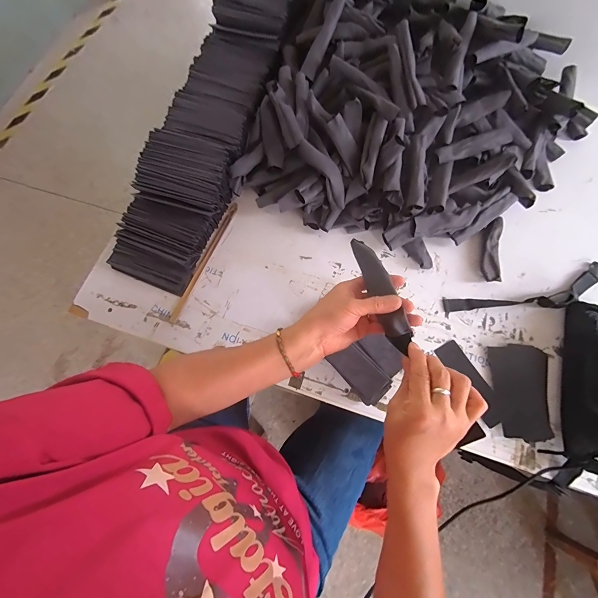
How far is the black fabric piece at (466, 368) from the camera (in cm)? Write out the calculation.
Opposite edges: (444, 344), (500, 422)
True size: about 16.9 cm
Size in the image = sqrt((500 - 444)^2 + (422 - 344)^2) = 96 px
Focal length: about 310 px
Depth = focal length * true size / size in the image = 310 * 16.9 / 96 = 54.6 cm
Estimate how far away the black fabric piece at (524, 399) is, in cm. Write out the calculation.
Opposite edges: (518, 344), (526, 442)
True size: about 16.9 cm
Size in the image = sqrt((526 - 518)^2 + (442 - 344)^2) = 98 px
Depth = focal length * true size / size in the image = 310 * 16.9 / 98 = 53.5 cm
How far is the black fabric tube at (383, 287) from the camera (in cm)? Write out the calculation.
Opposite edges: (359, 240), (406, 355)
True size: about 16.0 cm
Size in the image = sqrt((406 - 359)^2 + (355 - 240)^2) = 124 px
Depth = focal length * true size / size in the image = 310 * 16.0 / 124 = 40.0 cm
